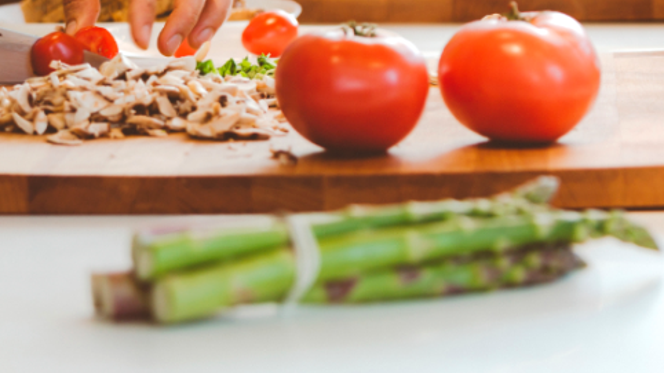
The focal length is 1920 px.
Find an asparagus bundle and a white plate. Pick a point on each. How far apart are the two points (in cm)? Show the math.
Asparagus bundle: pixel (361, 258), depth: about 77.5 cm
White plate: pixel (116, 26), depth: about 118.7 cm
Offset in the image plane: about 15.3 cm
Depth offset = 118.7 - 77.5 = 41.2 cm
Straight-line distance = sqrt(offset in the image plane^2 + depth offset^2) = sqrt(15.3^2 + 41.2^2) = 43.9 cm
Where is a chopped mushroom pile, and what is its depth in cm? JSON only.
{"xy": [130, 103], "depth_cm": 97.2}
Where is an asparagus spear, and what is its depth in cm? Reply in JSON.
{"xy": [378, 255], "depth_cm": 77.7}
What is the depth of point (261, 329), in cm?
78.9
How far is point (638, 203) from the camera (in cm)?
90.1
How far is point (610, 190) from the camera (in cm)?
89.8
